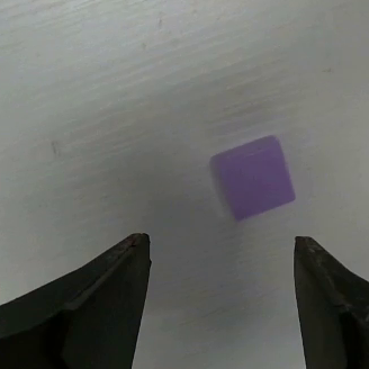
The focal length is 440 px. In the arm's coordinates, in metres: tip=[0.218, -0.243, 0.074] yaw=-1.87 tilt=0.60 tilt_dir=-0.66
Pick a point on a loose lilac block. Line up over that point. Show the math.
Loose lilac block: pixel (252, 178)
Where the gripper would land: (194, 188)
Offset right in the picture ≈ 0.025 m
Offset up in the picture ≈ 0.007 m
Picture right, in the arm's axes = (cos(yaw), sin(yaw)) = (cos(-1.87), sin(-1.87)) = (-0.295, -0.956)
Picture up, in the arm's axes = (-sin(yaw), cos(yaw)) = (0.956, -0.295)
Move = offset right × picture right + offset up × picture up = 0.025 × (-0.295, -0.956) + 0.007 × (0.956, -0.295) = (-0.001, -0.026) m
Goal = tip + move = (0.218, -0.243) + (-0.001, -0.026) = (0.217, -0.269) m
Distance to move = √((-0.001)² + (-0.026)²) = 0.026 m
Lined up already (within 0.02 m)? 0.026 ≥ 0.02, so no
